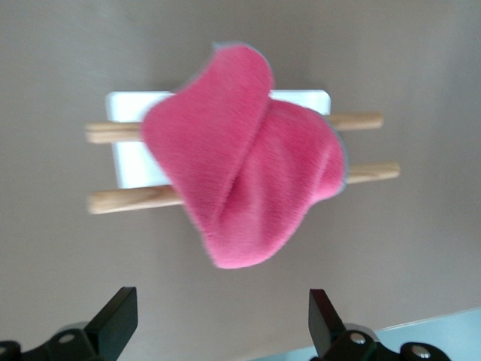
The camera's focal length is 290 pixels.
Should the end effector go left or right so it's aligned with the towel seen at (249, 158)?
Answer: That's right.
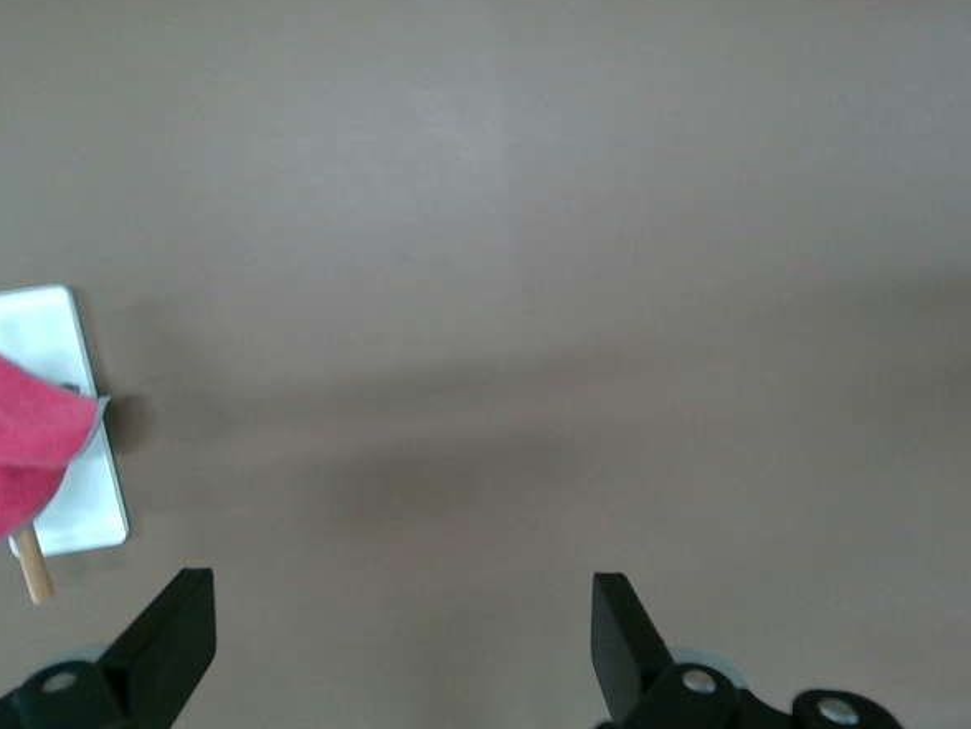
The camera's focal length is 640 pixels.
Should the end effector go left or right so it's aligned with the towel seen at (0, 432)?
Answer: That's left.
